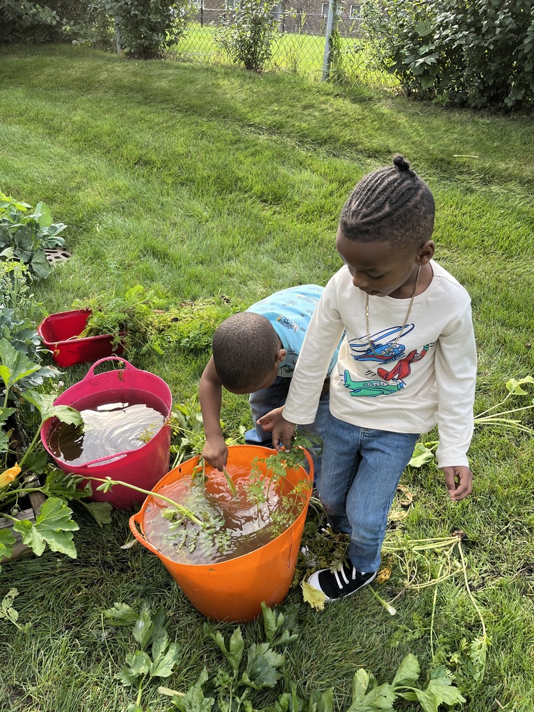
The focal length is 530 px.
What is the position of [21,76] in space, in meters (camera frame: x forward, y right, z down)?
(7.89, -3.67, -4.19)

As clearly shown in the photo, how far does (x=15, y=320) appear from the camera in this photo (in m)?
2.44

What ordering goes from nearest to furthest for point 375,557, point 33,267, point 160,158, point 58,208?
point 375,557
point 33,267
point 58,208
point 160,158

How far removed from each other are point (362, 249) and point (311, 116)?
17.3ft

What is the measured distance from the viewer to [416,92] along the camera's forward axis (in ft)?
21.3

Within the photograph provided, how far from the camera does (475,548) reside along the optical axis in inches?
82.6

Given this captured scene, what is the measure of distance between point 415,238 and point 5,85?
8.30 m

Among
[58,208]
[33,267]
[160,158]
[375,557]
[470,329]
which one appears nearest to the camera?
[470,329]

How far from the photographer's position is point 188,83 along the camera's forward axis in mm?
7207

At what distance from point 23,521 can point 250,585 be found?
0.79 metres

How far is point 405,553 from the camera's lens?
208 centimetres

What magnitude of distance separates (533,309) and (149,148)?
13.2ft

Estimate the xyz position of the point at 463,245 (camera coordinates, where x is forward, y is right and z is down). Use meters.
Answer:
(3.92, 1.46, -0.83)

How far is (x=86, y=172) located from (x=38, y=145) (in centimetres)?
106

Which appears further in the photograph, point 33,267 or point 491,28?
point 491,28

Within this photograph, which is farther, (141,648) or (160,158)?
(160,158)

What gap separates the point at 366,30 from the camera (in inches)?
257

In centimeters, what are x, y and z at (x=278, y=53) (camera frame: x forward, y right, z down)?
(784, 17, -451)

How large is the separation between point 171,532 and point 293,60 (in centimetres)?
760

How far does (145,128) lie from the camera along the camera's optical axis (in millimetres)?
5902

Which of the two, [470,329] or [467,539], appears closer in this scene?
[470,329]

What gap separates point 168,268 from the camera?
3672 millimetres

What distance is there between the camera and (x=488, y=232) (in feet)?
13.3
